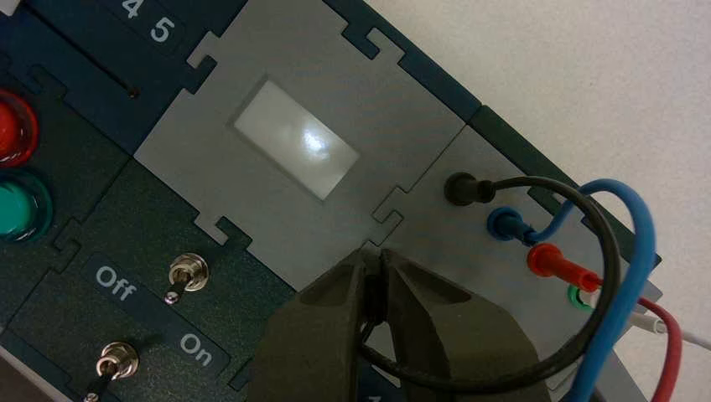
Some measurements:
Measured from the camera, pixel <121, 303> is 0.156 metres away.
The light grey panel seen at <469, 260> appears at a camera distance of 0.147 metres.
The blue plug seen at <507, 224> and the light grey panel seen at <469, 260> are 0.021 metres apart.
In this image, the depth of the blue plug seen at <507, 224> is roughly 0.139 metres.
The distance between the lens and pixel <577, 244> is 0.145 metres.
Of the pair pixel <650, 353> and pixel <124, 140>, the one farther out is pixel <650, 353>.
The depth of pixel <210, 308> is 0.155 metres.
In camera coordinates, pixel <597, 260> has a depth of 0.145 metres.
